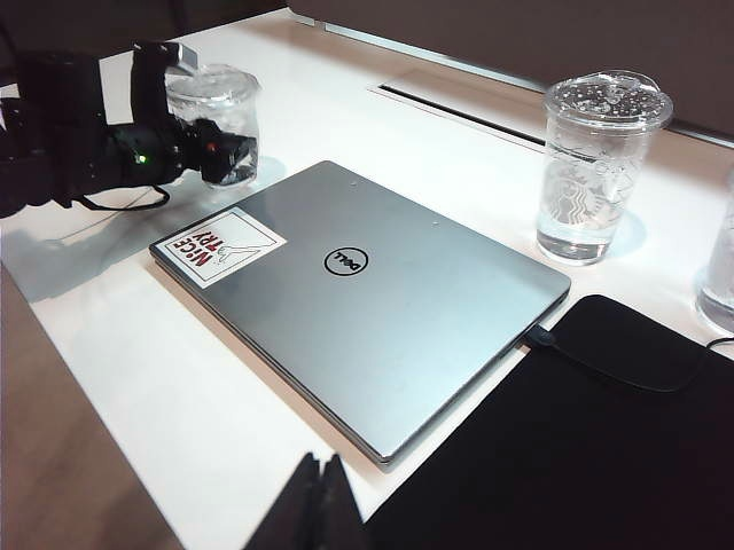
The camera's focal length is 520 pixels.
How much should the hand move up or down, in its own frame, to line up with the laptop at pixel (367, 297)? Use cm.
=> down by 16.3 centimetres
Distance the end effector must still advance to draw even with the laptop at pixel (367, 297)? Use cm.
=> approx. 29.9 centimetres
